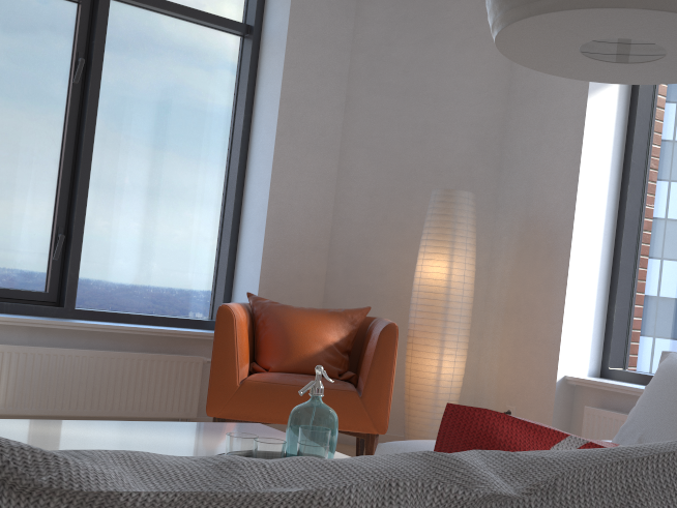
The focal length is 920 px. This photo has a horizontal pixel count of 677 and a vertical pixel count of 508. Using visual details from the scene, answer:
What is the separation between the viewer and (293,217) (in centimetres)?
555

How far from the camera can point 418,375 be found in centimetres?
500

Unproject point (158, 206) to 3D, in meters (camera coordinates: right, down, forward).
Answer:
(-1.07, -0.28, 5.59)

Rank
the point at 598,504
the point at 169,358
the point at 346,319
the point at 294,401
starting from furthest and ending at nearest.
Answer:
the point at 169,358, the point at 346,319, the point at 294,401, the point at 598,504

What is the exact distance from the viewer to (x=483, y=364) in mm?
5388

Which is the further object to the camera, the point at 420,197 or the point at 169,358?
the point at 420,197

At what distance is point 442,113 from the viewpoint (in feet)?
18.3

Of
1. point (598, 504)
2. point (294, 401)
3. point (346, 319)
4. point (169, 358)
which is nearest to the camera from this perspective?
point (598, 504)

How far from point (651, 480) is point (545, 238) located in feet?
15.7

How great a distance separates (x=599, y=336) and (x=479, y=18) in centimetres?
205

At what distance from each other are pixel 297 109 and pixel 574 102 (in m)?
1.62

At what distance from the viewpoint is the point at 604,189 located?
5.04m

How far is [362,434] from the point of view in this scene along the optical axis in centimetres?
441

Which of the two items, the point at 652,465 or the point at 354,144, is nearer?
the point at 652,465

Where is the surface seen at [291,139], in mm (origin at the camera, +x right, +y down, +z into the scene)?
(-278, -682, 5529)

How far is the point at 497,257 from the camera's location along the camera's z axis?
17.7ft

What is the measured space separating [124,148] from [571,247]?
2635mm

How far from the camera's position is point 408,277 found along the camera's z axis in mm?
5564

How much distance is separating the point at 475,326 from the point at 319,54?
6.21 feet

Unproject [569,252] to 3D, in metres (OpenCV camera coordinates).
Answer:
(1.25, -0.01, 4.92)

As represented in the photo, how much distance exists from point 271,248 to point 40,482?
5.20 metres

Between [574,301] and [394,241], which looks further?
[394,241]

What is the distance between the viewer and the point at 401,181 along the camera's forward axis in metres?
5.61
